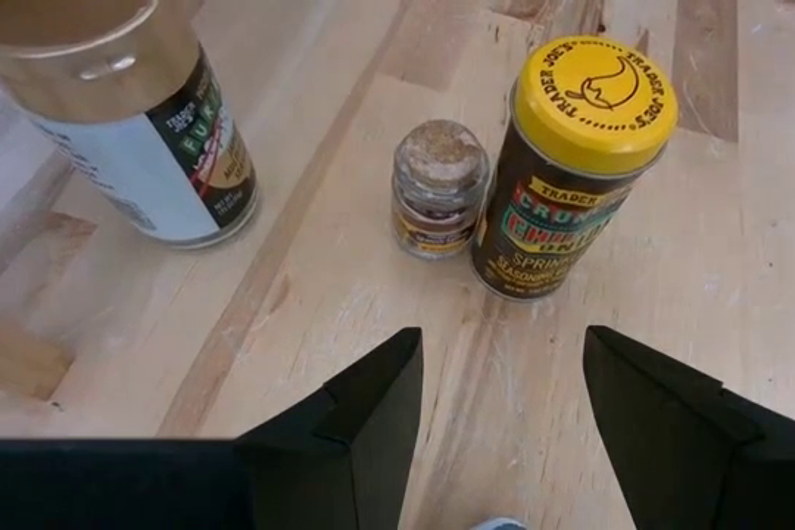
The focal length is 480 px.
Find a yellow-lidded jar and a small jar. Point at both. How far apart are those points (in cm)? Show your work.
Yellow-lidded jar: pixel (594, 109), depth ≈ 13.6 cm
Small jar: pixel (439, 171), depth ≈ 18.6 cm
Gap in the image plane ≈ 4.6 cm
Depth gap = 18.6 - 13.6 = 5.0 cm
Total distance = √(gap in the image plane² + depth gap²) = √(4.6² + 5.0²) = 6.8 cm
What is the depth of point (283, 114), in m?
0.26
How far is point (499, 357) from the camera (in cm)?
21.6
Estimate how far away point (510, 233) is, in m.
0.18
